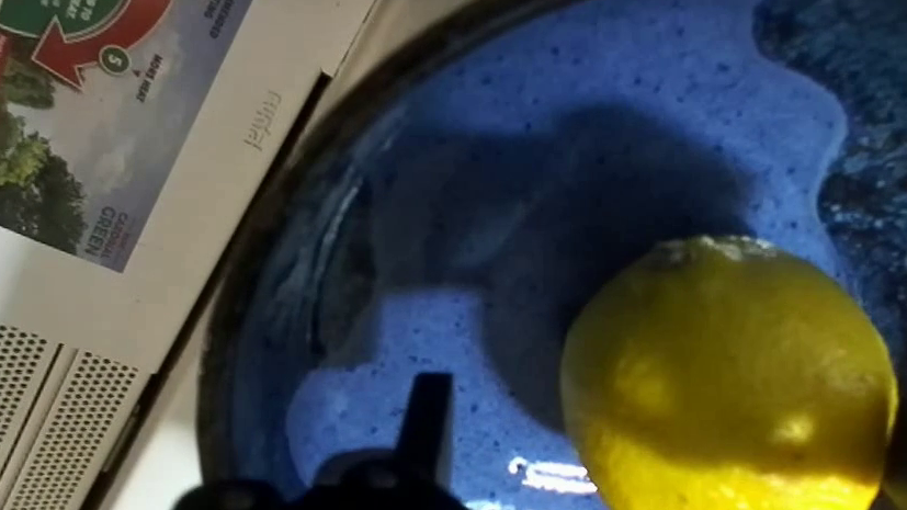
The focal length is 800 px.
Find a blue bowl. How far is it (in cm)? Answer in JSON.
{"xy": [533, 82], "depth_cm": 15.4}
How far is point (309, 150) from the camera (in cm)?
11.6
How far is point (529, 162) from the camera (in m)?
0.17
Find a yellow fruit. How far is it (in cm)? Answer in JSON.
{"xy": [729, 401], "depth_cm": 14.8}
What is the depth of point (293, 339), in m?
0.16
